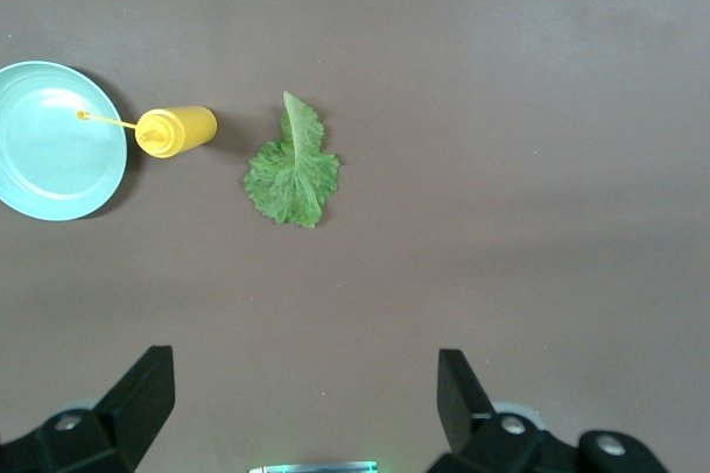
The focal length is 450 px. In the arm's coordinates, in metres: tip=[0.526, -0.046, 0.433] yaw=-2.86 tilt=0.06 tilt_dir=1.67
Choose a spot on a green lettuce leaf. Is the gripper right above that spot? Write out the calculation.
Green lettuce leaf: at (292, 178)
Spot straight below the gripper: (331, 182)
Offset right in the image ≈ -0.050 m
Offset up in the image ≈ 0.007 m
Image right, in the arm's axes = (cos(yaw), sin(yaw)) = (cos(-2.86), sin(-2.86)) = (-0.961, -0.278)
Image up, in the arm's axes = (-sin(yaw), cos(yaw)) = (0.278, -0.961)
Move = offset right · image right + offset up · image up = -0.050 · (-0.961, -0.278) + 0.007 · (0.278, -0.961) = (0.050, 0.007) m
Target = tip + move = (0.526, -0.046) + (0.050, 0.007) = (0.576, -0.039) m
Length of the move = √(0.050² + 0.007²) = 0.050 m
Lined up (within 0.02 m)? 0.050 ≥ 0.02, so no
